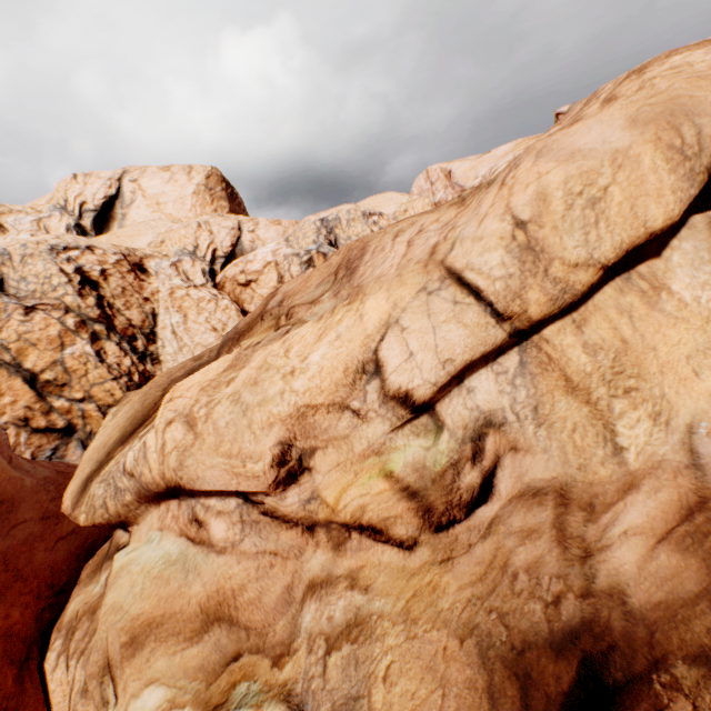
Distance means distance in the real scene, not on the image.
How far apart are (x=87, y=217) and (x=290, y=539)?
76090mm

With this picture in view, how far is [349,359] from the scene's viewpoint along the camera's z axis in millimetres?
6266

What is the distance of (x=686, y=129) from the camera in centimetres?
593

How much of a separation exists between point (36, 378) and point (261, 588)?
28.2 metres

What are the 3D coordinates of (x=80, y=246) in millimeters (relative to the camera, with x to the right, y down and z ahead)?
(-22696, -9032, 29344)

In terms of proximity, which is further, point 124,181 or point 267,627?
point 124,181

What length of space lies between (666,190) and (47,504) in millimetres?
17546

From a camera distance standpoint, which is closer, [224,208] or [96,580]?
[96,580]

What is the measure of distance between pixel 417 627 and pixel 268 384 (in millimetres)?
4913

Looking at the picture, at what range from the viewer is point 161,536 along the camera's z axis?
774cm

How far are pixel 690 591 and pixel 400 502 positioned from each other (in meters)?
4.35

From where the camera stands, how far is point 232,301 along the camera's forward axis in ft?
124

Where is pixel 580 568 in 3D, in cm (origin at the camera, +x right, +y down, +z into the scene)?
(376, 356, 595)

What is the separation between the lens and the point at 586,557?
590cm

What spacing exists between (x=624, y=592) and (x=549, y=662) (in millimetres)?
1707

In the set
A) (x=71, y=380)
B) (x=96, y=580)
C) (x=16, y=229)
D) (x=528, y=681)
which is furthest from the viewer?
(x=16, y=229)

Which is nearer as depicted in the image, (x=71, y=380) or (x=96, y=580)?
(x=96, y=580)

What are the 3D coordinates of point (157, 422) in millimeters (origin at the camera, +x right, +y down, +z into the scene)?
(-3696, 1253, 6625)

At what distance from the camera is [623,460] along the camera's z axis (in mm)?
5652

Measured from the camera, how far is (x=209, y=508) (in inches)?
268

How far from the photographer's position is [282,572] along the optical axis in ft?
22.4

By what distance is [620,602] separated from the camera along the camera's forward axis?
544 centimetres

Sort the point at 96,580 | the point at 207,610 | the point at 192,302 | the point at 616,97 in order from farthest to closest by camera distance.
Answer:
the point at 192,302 > the point at 96,580 > the point at 616,97 > the point at 207,610
